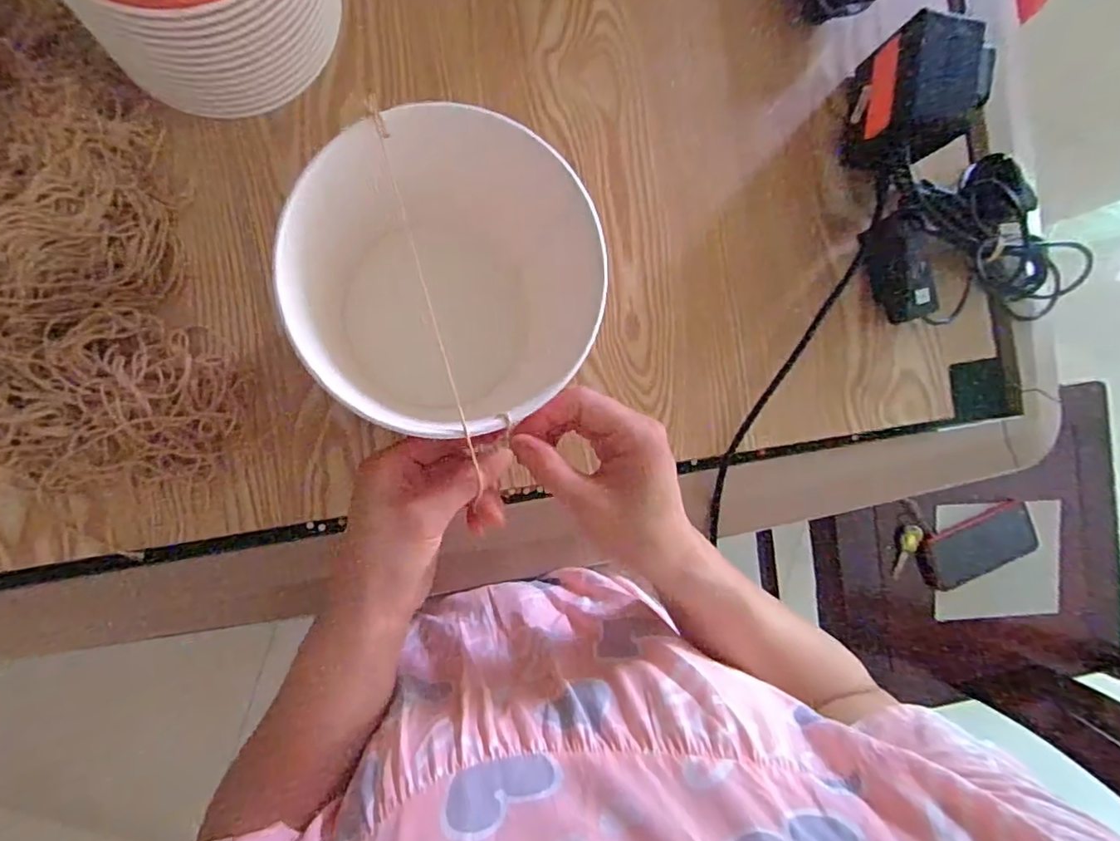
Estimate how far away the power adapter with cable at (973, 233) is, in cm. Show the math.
Endpoints: (861, 255), (1093, 255)
True span ≈ 17.3 cm
Apparent span = 1093 - 861 = 232 px
Focal length ≈ 590 px
Distance = focal length * true span / apparent span = 590 * 17.3 / 232 = 44.0 cm
